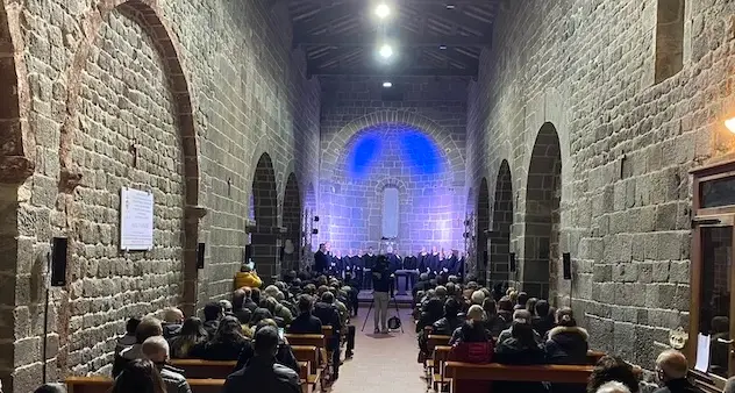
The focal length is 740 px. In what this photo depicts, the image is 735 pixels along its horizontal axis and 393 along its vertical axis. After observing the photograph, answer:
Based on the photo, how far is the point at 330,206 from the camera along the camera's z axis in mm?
21984

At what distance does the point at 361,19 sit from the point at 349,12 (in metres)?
0.59

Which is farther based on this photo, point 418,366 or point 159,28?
point 418,366

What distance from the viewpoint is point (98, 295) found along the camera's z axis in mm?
6172

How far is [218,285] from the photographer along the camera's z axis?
9984 mm

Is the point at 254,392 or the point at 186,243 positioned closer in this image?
the point at 254,392

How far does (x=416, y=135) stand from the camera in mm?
22203

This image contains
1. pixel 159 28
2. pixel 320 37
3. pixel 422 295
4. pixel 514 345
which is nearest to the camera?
pixel 514 345

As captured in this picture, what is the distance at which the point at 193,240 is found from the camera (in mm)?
8742

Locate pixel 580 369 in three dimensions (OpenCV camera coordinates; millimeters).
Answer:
(1714, 1387, 5961)

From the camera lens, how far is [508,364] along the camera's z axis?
623 centimetres

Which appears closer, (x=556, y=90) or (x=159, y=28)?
(x=159, y=28)

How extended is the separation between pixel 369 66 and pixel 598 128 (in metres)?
11.9

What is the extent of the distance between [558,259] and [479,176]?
7672 mm

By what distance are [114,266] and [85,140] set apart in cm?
126

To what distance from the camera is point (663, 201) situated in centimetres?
581

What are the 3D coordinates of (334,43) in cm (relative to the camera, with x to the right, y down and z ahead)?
(-73, -335, 1628)

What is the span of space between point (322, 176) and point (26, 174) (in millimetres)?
17094

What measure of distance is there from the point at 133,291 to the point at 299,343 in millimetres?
1967

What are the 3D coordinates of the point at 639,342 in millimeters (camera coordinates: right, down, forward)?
(2255, 1212, 6164)

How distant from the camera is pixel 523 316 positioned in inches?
284

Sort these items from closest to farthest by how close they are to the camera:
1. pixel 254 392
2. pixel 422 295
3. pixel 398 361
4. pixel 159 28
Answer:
pixel 254 392 < pixel 159 28 < pixel 398 361 < pixel 422 295

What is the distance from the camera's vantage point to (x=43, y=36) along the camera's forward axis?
468cm
